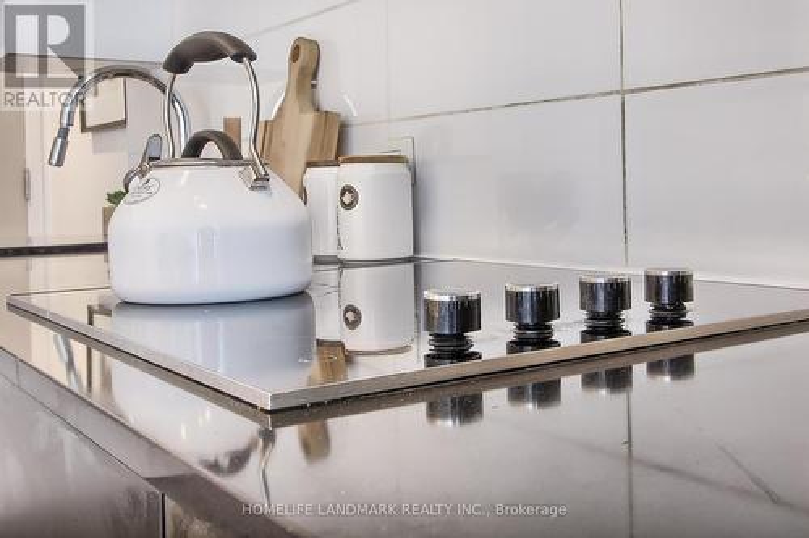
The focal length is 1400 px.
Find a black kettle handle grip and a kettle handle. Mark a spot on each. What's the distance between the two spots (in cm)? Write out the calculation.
Black kettle handle grip: pixel (206, 50), depth ≈ 141.3 cm
Kettle handle: pixel (212, 54), depth ≈ 141.8 cm
Offset across the image ≈ 0.6 cm
Depth offset = 141.8 - 141.3 = 0.5 cm
Straight-line distance = √(offset across the image² + depth offset²) = √(0.6² + 0.5²) = 0.8 cm
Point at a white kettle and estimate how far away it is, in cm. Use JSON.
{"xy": [209, 210], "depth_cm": 129.4}
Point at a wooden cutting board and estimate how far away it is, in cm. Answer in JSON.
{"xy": [300, 120], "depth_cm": 189.7}
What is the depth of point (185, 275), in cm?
128.6
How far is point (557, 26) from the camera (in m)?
1.511
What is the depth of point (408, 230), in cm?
171.3
